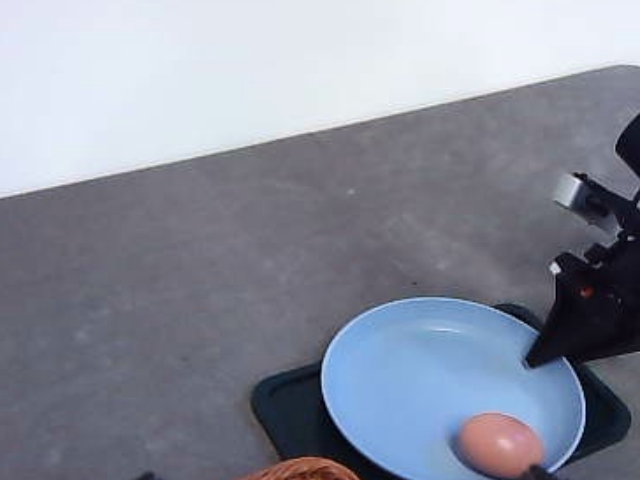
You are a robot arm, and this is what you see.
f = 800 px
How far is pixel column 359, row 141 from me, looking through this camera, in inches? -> Measured from the camera, pixel column 359, row 141 is 38.0 in away.
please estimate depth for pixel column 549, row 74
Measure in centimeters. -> The z-distance from the camera to pixel column 549, row 74 is 113.3 cm.
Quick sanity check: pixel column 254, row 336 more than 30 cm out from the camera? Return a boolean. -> True
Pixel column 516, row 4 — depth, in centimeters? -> The distance between the lens and pixel column 516, row 4 is 102.5 cm.
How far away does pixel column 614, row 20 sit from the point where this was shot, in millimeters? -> From the lens, pixel column 614, row 20 is about 1136 mm away.
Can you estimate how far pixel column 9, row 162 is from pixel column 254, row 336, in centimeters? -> Straight-line distance, pixel column 254, row 336 to pixel column 9, row 162: 32.2 cm.
